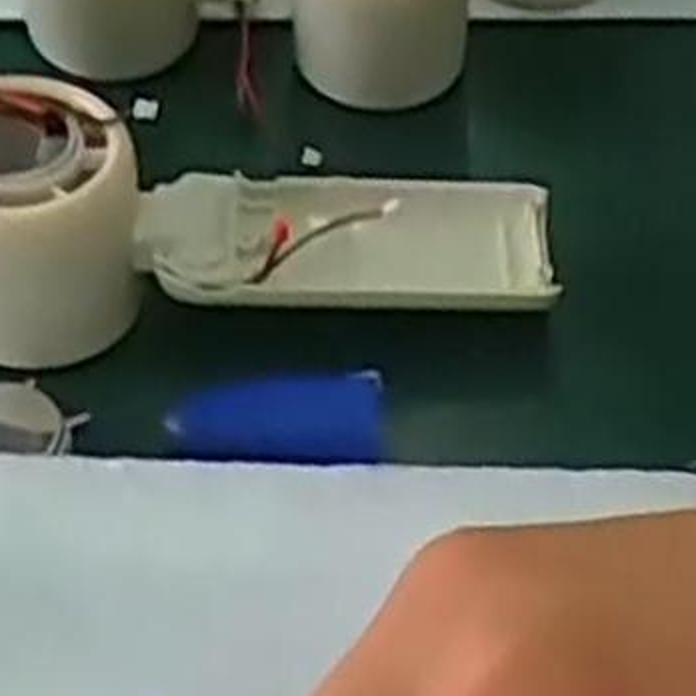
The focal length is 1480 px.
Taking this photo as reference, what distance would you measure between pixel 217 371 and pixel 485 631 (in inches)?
8.29

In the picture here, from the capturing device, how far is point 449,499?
13.52 inches

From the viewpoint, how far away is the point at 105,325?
0.40 metres

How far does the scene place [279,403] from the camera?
377mm

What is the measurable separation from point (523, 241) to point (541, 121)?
0.304 feet

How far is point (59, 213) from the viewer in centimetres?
37.3

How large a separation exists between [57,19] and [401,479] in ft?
0.66

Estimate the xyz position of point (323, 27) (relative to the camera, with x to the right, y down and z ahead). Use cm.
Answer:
(-0.7, -9.8, 46.7)

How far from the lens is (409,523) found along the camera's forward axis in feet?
1.10

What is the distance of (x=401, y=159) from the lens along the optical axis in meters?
0.48

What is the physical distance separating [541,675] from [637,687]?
1.4 centimetres

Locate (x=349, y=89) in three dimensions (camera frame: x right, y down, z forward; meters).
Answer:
(0.001, -0.082, 0.483)

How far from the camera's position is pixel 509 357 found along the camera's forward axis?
0.40 m

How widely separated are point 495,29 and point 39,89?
0.17 m

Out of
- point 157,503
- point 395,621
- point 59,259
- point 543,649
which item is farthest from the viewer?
point 59,259

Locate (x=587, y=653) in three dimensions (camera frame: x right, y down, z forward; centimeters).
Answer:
(3.2, 4.1, 19.6)

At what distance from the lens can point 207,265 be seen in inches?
15.48

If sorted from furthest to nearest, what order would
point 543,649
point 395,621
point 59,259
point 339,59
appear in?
point 339,59
point 59,259
point 395,621
point 543,649

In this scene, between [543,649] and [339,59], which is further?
[339,59]

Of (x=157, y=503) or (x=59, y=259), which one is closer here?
(x=157, y=503)

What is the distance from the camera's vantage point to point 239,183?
416mm

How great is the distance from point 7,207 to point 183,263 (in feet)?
0.15
